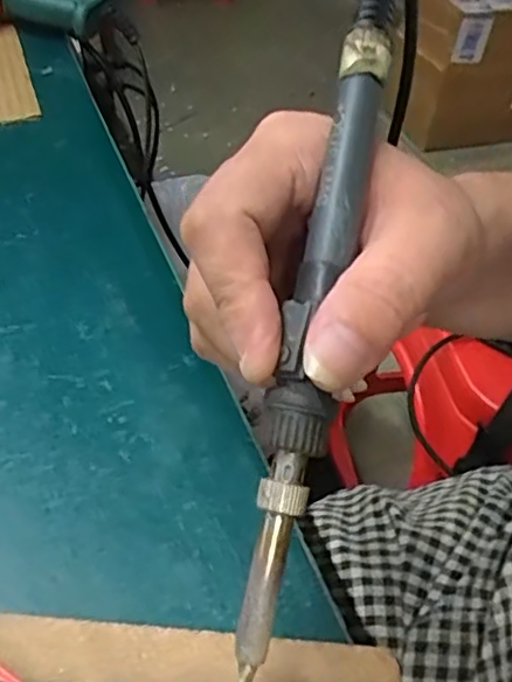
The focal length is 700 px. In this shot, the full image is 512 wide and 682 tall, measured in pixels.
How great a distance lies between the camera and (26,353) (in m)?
0.285

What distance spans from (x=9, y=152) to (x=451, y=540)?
1.035 feet

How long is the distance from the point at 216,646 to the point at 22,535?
0.247 ft

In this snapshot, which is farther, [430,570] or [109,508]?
[430,570]

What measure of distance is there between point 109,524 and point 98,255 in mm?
144

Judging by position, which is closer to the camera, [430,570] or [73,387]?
[73,387]

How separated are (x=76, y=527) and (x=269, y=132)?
0.462ft

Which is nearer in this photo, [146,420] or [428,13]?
[146,420]

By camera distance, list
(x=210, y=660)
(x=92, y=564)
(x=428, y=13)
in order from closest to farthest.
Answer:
(x=210, y=660), (x=92, y=564), (x=428, y=13)

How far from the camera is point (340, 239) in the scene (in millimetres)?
187

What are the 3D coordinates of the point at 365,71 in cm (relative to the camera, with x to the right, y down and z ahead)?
(2.9, -7.3, 19.4)

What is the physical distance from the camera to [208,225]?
17.8 centimetres

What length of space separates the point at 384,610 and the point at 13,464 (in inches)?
7.70

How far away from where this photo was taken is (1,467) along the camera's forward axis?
0.245 meters

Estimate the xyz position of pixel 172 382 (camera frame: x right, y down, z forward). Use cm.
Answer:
(-3.3, 1.7, 27.5)

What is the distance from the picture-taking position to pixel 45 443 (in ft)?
0.835

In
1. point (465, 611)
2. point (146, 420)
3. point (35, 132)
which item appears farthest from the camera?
point (35, 132)

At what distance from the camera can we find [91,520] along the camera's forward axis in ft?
0.766

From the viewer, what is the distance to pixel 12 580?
21.7 centimetres

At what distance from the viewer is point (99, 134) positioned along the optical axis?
15.98 inches

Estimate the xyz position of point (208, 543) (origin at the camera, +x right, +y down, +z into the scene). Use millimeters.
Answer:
(-16, 67, 228)

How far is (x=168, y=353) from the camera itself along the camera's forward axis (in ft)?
0.936

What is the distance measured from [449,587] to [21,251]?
0.261 meters
